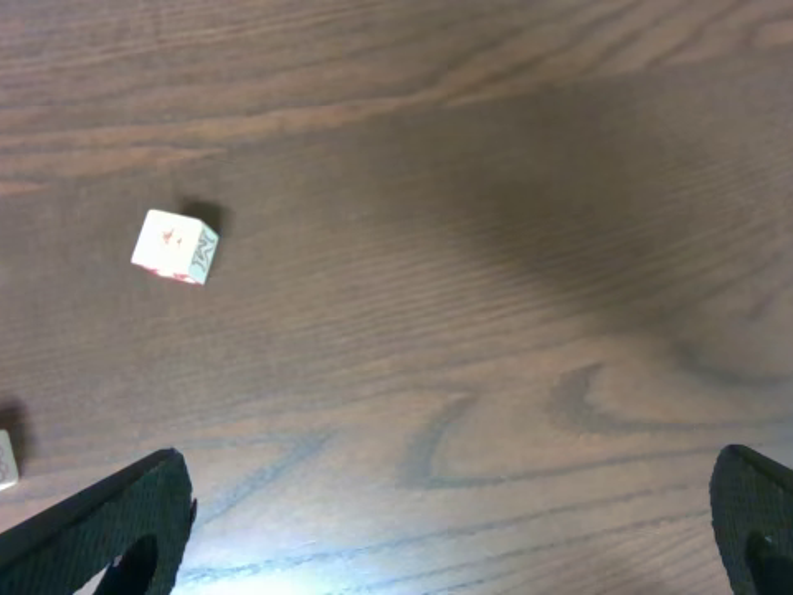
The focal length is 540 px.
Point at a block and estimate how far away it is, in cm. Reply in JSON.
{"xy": [174, 253], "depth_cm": 28.3}
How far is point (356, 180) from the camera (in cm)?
32.9
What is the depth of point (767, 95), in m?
0.363
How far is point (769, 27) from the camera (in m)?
0.374
